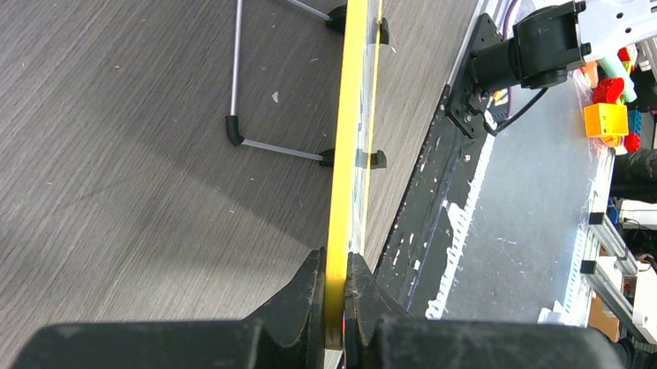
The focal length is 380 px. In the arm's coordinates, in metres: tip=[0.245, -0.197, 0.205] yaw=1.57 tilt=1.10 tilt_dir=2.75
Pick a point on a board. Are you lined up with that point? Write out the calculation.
Board: at (350, 190)
Where the gripper would land if lowered straight down: (191, 254)
Error right in the image ~ -0.016 m (measured in the arm's xy plane; from this camera angle, the point appears right of the landing spot)
Error up in the image ~ 0.021 m
Image right, in the arm's axes = (cos(yaw), sin(yaw)) = (cos(1.57), sin(1.57)) = (0.001, 1.000)
Image up, in the arm's axes = (-sin(yaw), cos(yaw)) = (-1.000, 0.001)
Move = error right * image right + error up * image up = -0.016 * (0.001, 1.000) + 0.021 * (-1.000, 0.001) = (-0.021, -0.016) m
Goal = tip + move = (0.245, -0.197) + (-0.021, -0.016) = (0.224, -0.213) m
Length of the move = sqrt((-0.021)**2 + (-0.016)**2) = 0.026 m
Lined up (within 0.02 m)? 0.026 >= 0.02, so no
